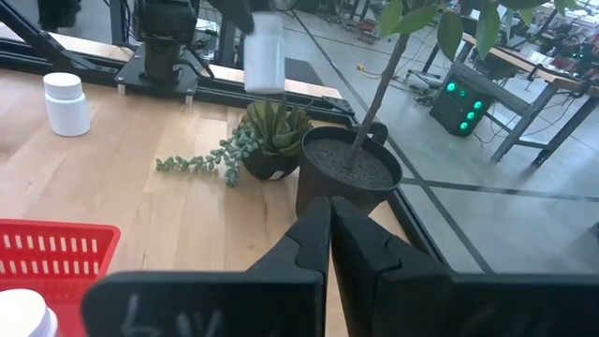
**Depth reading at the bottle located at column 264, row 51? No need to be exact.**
0.3 m

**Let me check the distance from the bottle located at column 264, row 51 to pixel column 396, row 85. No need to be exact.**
4.1 m

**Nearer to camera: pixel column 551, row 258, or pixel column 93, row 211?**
pixel column 93, row 211

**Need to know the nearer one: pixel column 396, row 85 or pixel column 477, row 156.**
pixel column 477, row 156

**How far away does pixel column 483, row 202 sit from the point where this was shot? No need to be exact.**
2.3 m

